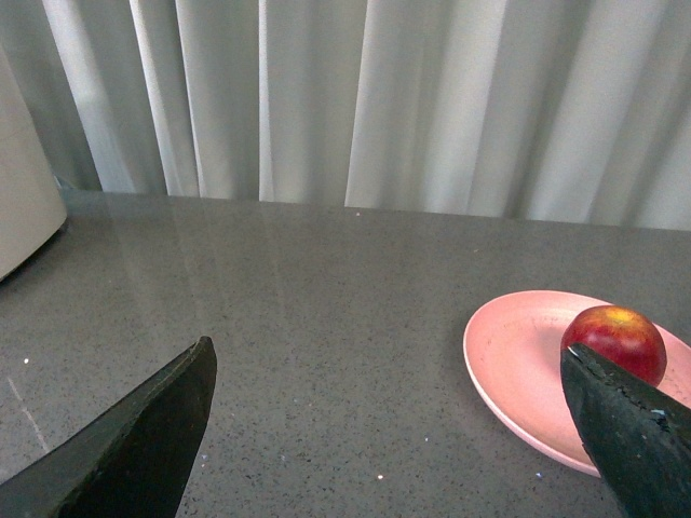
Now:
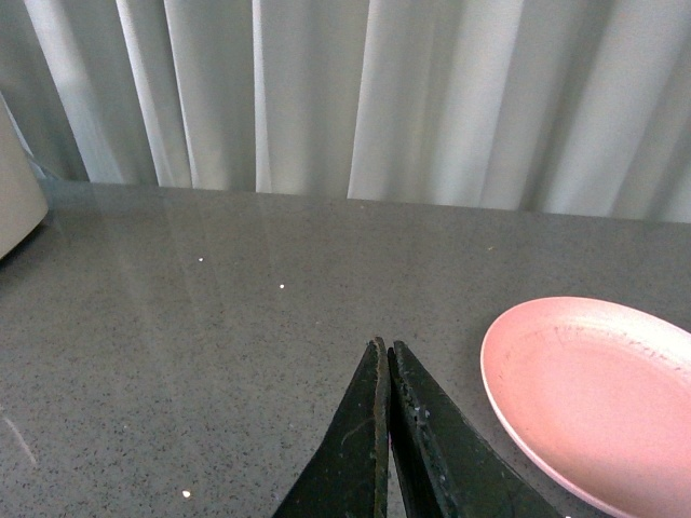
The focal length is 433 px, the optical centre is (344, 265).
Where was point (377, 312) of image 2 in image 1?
[372, 305]
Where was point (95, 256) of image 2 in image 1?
[111, 257]
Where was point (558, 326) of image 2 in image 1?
[535, 317]
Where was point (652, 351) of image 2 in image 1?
hidden
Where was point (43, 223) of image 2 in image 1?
[61, 229]
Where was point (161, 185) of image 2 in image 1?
[170, 194]
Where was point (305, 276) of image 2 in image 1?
[305, 275]
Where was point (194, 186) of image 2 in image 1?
[202, 195]
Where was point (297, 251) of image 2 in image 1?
[298, 253]
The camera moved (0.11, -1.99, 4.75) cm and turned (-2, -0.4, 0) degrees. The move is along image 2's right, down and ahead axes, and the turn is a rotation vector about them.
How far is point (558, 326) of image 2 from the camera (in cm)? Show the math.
Same point in image 1: (535, 317)
Lens distortion: small
With the camera's turn undone = (535, 317) rotated by (2, 0.4, 0) degrees = (538, 302)
Parallax in y = 302 − 326 = -24 px
Pixels from centre = 302 − 265 = 37 px
Depth = (focal length × move down − pixels from centre × move ahead) ÷ parallax = (433 × (-1.99) − 37 × 4.75) ÷ (-24) = (-861.67 − 175.75) ÷ (-24) = -1037.42 ÷ (-24) = 43.2 cm
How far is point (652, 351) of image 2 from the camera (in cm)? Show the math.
Same point in image 1: hidden, so can't triangulate
Depth by eye ≈ 40.2 cm
